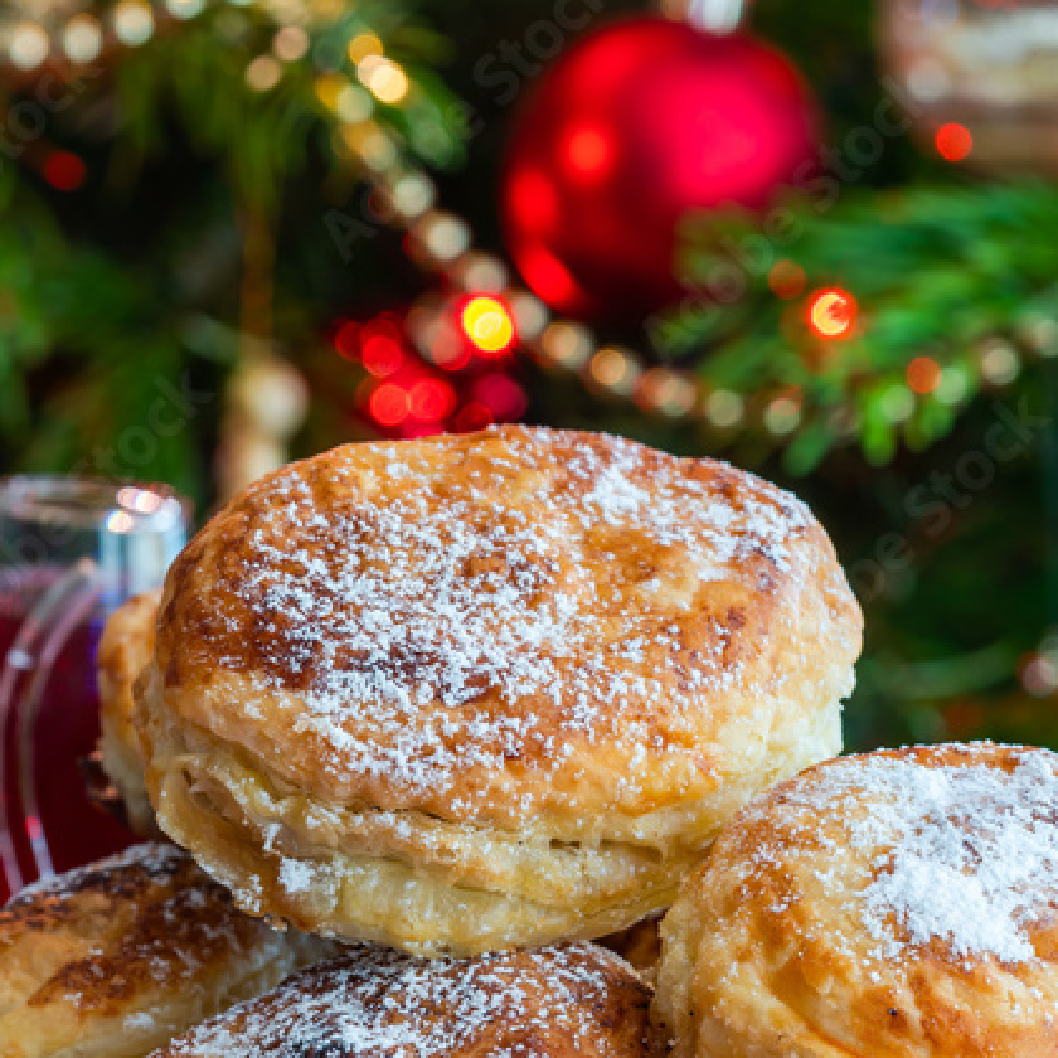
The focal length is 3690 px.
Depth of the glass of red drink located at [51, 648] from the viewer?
0.536 m
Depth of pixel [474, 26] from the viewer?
0.988 m
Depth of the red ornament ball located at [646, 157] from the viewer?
0.787 m
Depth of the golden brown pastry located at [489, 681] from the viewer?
0.428 m
